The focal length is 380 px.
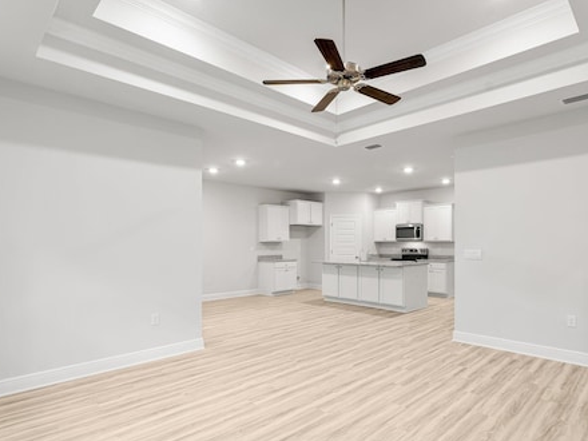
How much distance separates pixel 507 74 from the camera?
3.52 m

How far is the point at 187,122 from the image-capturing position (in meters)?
4.54

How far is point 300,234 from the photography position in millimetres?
10677

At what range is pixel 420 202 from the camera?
31.0ft

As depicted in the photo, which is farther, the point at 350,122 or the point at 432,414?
the point at 350,122

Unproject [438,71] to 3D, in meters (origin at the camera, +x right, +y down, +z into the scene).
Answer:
(1.50, -1.54, 3.80)

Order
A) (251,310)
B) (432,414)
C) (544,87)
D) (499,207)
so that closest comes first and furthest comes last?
(432,414) → (544,87) → (499,207) → (251,310)

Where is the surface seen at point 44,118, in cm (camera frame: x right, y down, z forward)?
(-229, -95, 369)

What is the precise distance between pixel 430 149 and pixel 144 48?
403 centimetres

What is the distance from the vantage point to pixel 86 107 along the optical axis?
3931 mm

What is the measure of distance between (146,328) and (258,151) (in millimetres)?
2940

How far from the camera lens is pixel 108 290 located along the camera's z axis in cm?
401

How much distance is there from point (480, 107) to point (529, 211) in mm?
1394

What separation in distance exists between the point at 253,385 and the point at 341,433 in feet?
3.74

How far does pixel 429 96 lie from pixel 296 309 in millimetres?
4658

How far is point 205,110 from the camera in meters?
4.06

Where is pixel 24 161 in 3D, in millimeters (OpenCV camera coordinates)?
(-2388, -533, 3577)

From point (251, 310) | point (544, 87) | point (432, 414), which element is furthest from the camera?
point (251, 310)

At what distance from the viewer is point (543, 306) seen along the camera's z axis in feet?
13.4

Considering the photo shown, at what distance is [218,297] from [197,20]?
6520mm

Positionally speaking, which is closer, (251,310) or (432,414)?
(432,414)

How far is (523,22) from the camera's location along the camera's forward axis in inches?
123

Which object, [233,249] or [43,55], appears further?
[233,249]
